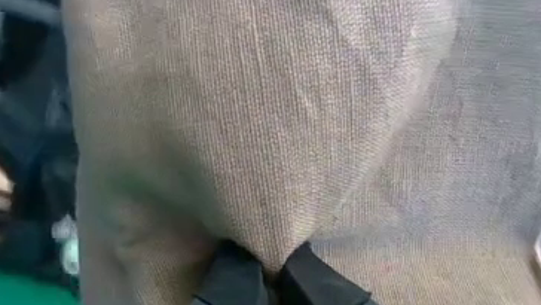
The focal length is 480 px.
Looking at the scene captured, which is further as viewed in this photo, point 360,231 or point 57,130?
point 57,130

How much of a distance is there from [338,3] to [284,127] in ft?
0.08

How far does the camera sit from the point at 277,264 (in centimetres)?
9.0

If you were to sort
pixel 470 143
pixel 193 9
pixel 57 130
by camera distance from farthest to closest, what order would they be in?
pixel 57 130 → pixel 470 143 → pixel 193 9

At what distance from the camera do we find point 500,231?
0.12 m

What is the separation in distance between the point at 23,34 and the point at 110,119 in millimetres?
725

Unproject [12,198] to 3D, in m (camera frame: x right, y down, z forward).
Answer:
(-0.230, 0.041, 0.403)

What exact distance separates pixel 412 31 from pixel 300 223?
0.04 metres

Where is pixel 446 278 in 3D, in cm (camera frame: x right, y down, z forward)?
(4.0, 2.9, 11.3)

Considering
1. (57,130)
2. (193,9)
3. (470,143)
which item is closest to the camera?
(193,9)

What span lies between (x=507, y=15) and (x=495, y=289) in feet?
0.20

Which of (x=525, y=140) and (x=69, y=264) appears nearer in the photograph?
(x=525, y=140)

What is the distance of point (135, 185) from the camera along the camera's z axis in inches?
3.92

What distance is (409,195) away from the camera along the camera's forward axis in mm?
110

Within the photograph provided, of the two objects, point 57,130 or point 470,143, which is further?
point 57,130

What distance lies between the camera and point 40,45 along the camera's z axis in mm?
708

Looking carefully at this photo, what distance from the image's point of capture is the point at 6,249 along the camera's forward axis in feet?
1.36

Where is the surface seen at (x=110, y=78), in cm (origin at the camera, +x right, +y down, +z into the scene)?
(-3.2, -1.5, 9.4)

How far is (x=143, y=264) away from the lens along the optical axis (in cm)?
10.2

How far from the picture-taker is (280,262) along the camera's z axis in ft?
0.29

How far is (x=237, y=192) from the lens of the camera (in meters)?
0.09

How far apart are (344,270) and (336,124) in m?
0.03

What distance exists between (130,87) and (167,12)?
0.053 feet
